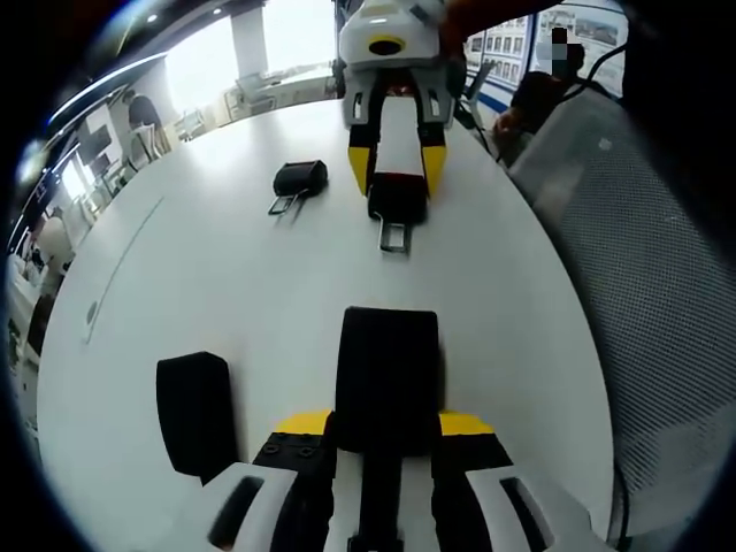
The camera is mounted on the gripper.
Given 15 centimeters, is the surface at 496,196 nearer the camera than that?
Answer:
Nope.
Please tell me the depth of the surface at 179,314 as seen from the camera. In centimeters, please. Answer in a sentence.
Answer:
The surface at 179,314 has a depth from the camera of 15.8 centimeters.
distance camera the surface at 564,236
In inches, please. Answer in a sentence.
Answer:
The surface at 564,236 sits 8.0 inches from the camera.
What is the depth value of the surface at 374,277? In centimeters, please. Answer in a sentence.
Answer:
Along the camera's viewing axis, the surface at 374,277 is 17.4 centimeters out.
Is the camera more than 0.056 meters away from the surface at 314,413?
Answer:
Yep.
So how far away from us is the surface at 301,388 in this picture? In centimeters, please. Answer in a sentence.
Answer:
The depth of the surface at 301,388 is 13.1 centimeters.
